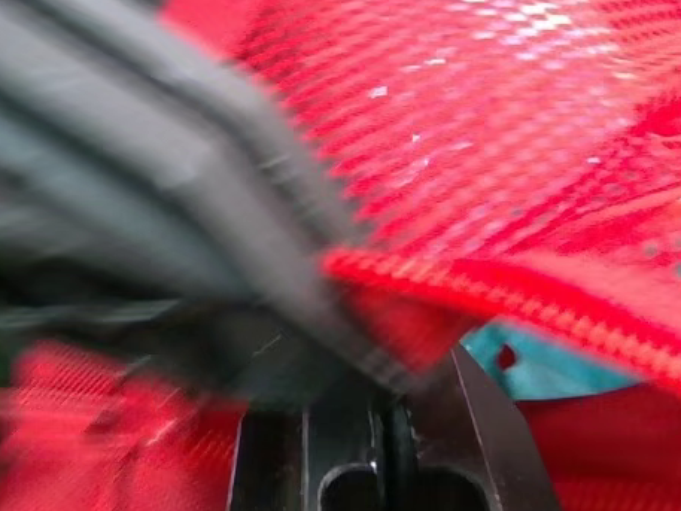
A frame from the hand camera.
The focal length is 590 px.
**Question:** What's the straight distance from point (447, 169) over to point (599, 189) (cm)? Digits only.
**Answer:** 2.1

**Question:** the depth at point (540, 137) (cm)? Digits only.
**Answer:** 8.3

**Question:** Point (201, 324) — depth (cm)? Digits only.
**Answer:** 5.4

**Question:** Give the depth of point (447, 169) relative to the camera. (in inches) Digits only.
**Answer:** 3.0

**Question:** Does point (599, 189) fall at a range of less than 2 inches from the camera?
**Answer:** no

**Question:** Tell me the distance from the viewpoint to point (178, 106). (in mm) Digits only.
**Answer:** 56

